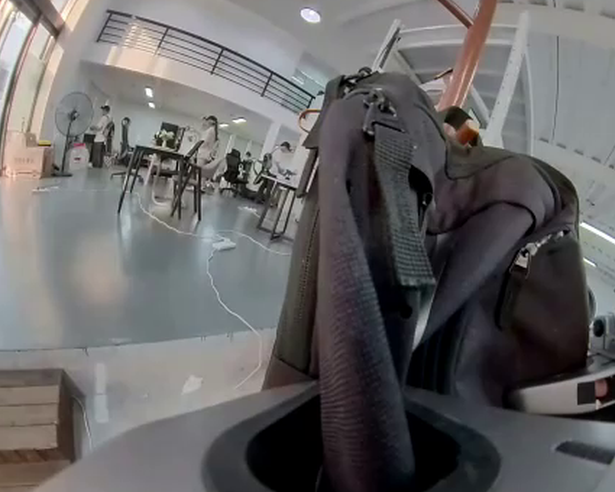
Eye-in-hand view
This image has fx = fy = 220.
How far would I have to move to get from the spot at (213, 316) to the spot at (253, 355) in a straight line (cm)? 32 cm.
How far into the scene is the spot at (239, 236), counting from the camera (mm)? 2588 mm.
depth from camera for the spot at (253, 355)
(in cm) 113 cm.
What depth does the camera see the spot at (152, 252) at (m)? 1.63 m.
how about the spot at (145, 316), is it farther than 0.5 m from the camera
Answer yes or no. Yes.
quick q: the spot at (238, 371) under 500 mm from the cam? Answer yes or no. No.
